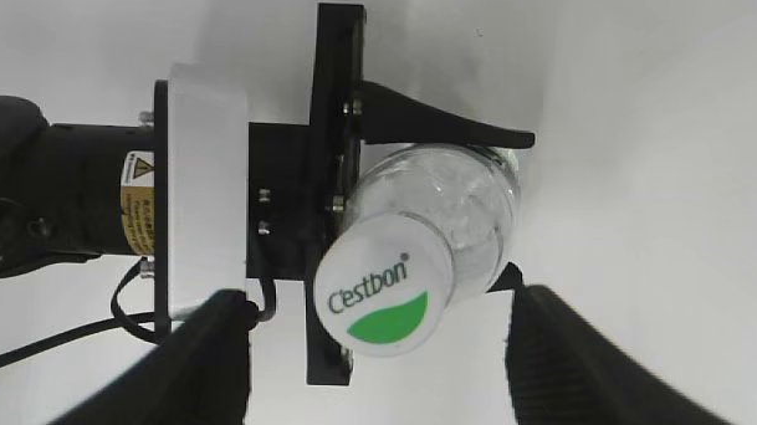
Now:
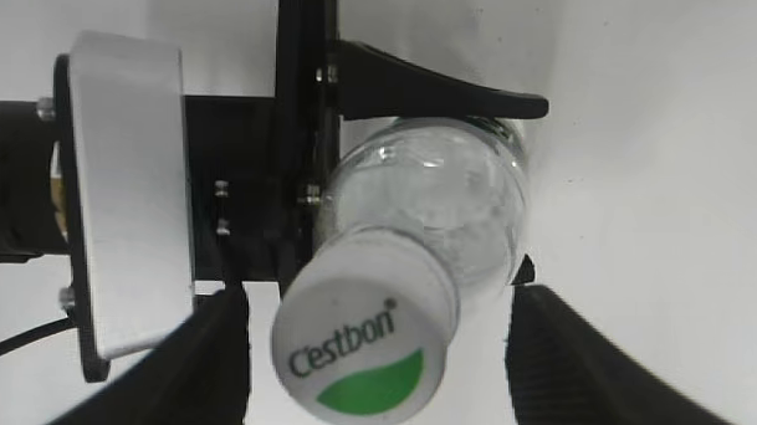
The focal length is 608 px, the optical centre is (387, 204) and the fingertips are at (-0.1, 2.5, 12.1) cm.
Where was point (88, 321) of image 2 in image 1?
[165, 286]
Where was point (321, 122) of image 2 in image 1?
[346, 146]
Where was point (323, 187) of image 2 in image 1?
[347, 197]
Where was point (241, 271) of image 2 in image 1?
[274, 270]
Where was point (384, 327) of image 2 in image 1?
[399, 275]
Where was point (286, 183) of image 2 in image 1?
[316, 194]
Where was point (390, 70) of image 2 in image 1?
[405, 106]
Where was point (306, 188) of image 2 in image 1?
[332, 198]
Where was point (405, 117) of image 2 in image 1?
[416, 143]
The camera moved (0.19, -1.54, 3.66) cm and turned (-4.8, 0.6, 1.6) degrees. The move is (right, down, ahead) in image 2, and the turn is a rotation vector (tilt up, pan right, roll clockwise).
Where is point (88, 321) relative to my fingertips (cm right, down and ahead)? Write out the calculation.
In image 1: (165, 286)
Lens distortion: small
With the camera's turn undone = (165, 286) rotated by (4.8, -0.6, -1.6) degrees = (161, 241)
Disparity in y = 241 − 321 = -80 px
Pixels from centre = 241 − 204 = 37 px
Depth = (focal length × move down − pixels from centre × move ahead) / disparity = (608 × (-1.54) − 37 × 3.66) / (-80) = (-936.32 − 135.42) / (-80) = -1071.74 / (-80) = 13.4 cm
Right of the camera = (x − centre x) × depth / focal length = (88 − 387) × 13.4 / 608 = -6.6 cm
Down from the camera = (y − centre y) × depth / focal length = (321 − 204) × 13.4 / 608 = 2.6 cm
Offset = (right, down, depth) − fingertips = (-6.6, 2.6, 13.4) − (-0.1, 2.5, 12.1) = (-6.5, 0.1, 1.3) cm
Would the fingertips close on that exact spot? no
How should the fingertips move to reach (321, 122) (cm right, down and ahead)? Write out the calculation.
In image 1: (346, 146)
Lens distortion: small
With the camera's turn undone = (346, 146) rotated by (4.8, -0.6, -1.6) degrees = (337, 95)
Disparity in y = 95 − 122 = -27 px
Pixels from centre = 95 − 204 = -109 px
Depth = (focal length × move down − pixels from centre × move ahead) / disparity = (608 × (-1.54) − (-109) × 3.66) / (-27) = (-936.32 − (-398.94)) / (-27) = -537.38 / (-27) = 19.9 cm
Right of the camera = (x − centre x) × depth / focal length = (321 − 387) × 19.9 / 608 = -2.2 cm
Down from the camera = (y − centre y) × depth / focal length = (122 − 204) × 19.9 / 608 = -2.7 cm
Offset = (right, down, depth) − fingertips = (-2.2, -2.7, 19.9) − (-0.1, 2.5, 12.1) = (-2.1, -5.2, 7.8) cm
Would the fingertips close on that exact spot? no
